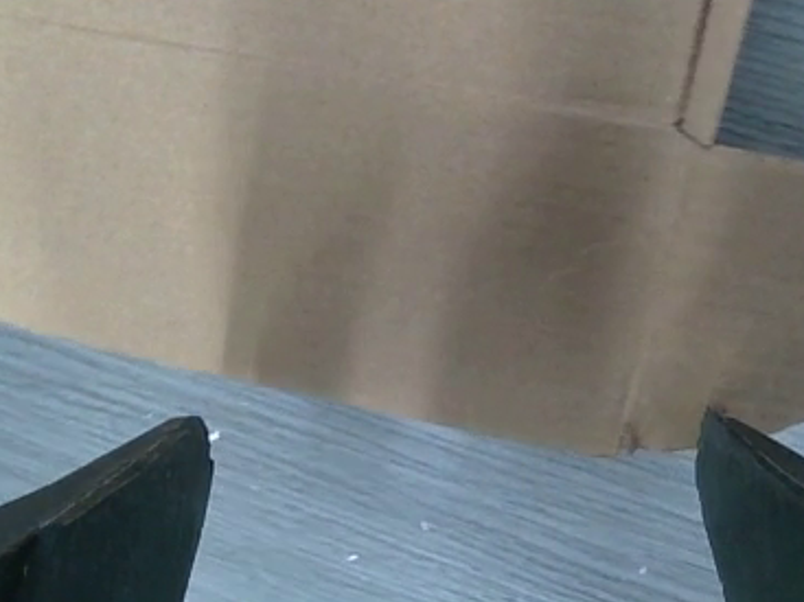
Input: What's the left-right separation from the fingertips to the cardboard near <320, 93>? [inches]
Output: Left by 0.7 in
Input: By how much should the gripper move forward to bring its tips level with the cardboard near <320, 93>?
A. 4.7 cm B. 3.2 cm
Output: B
